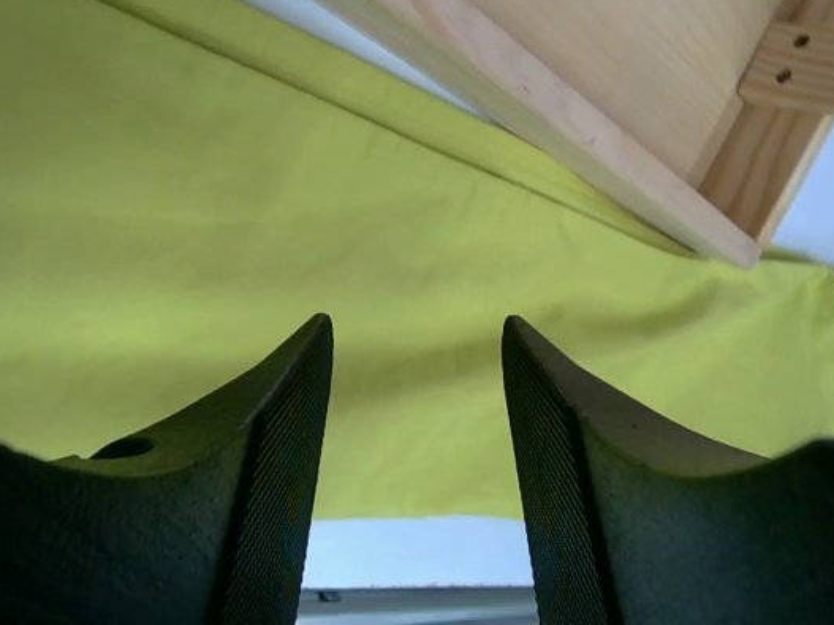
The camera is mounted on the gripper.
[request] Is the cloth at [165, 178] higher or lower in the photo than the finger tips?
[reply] higher
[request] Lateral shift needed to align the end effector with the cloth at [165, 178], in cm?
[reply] left 8.3 centimeters
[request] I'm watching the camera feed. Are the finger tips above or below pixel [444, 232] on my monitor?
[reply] below
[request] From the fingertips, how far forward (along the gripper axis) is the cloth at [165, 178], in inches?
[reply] 2.7 inches
